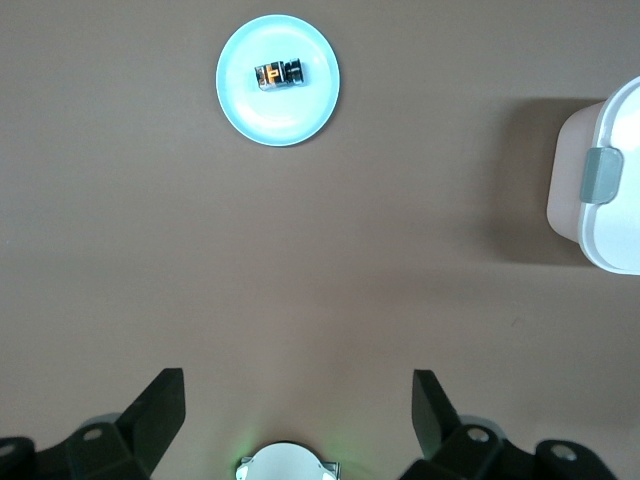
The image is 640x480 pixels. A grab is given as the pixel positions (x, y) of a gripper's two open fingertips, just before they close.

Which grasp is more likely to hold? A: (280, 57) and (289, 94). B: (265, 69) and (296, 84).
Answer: A

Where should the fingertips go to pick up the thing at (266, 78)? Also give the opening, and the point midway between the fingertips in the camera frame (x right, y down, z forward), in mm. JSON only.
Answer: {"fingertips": [[278, 59], [283, 94]], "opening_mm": 51, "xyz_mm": [-63, -251, 580]}

